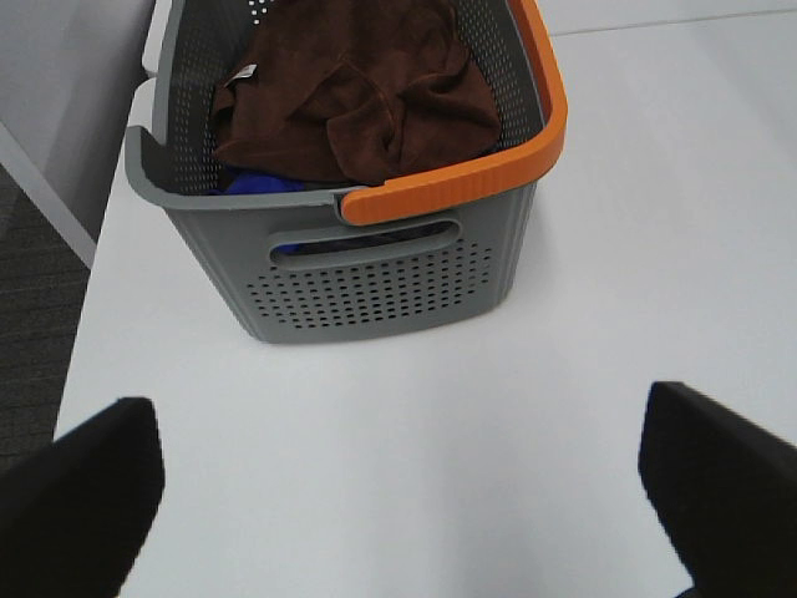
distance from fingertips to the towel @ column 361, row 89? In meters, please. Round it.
0.43 meters

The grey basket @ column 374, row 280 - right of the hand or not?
no

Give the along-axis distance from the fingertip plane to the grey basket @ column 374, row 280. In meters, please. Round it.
0.29 meters

